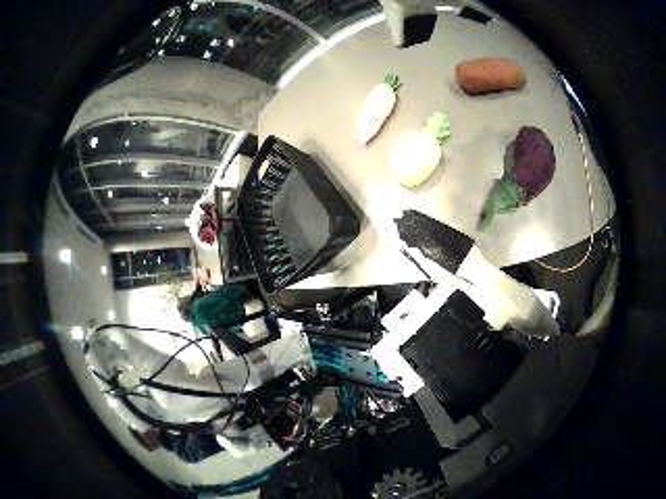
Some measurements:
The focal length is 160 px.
Q: Of pixel (267,119) and pixel (311,177), which lies nearer to the camera?
A: pixel (311,177)
Q: What is the true 3D distance from the black slatted basket at (296,213) to pixel (267,119) (m)? Leave out the unit.
A: 0.593
Q: What depth does the camera see pixel (327,179) at (m)? Leave out the unit.
A: 0.402
